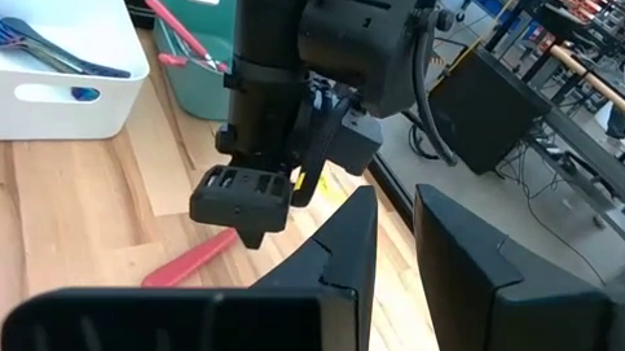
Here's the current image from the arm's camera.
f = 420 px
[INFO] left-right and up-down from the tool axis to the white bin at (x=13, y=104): left 282 mm / down 42 mm
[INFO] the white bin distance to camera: 326 mm
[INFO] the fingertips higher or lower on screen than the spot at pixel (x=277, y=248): higher
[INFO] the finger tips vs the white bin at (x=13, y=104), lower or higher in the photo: lower
